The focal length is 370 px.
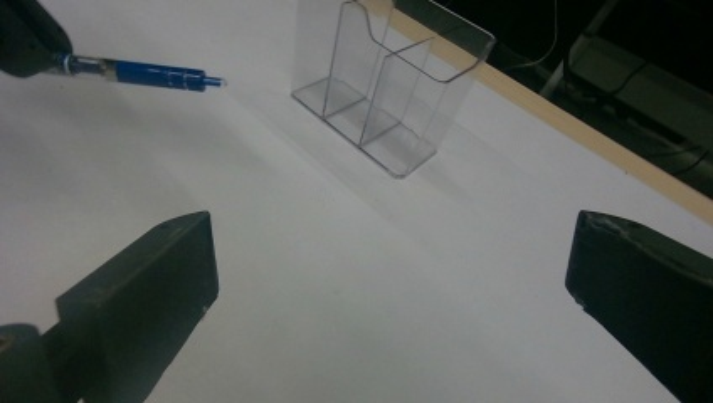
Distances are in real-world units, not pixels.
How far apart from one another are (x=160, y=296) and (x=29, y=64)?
0.19 m

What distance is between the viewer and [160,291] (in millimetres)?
67

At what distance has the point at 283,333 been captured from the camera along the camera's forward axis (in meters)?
0.19

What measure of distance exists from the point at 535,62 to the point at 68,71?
1758 millimetres

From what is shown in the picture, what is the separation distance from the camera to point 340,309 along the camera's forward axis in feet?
0.67

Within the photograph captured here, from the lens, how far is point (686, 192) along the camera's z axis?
1.288 ft

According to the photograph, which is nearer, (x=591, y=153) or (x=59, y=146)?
(x=59, y=146)

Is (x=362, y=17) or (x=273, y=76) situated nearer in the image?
(x=362, y=17)

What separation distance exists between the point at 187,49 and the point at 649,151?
193.6cm

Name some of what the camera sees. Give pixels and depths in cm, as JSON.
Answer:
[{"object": "pen", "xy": [158, 76], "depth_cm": 19.2}, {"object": "holder", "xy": [390, 93], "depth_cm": 23.7}]

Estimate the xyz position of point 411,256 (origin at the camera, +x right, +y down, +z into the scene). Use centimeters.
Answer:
(3.6, 3.6, 23.8)

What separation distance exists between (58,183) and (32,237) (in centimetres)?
3.9

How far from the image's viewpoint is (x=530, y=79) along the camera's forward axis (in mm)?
1635

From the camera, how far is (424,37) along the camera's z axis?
0.26m

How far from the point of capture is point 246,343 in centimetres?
18.3

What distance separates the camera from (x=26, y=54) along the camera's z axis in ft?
0.59

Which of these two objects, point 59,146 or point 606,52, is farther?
point 606,52

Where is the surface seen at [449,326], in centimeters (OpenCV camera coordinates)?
(5.5, 7.3, 21.2)
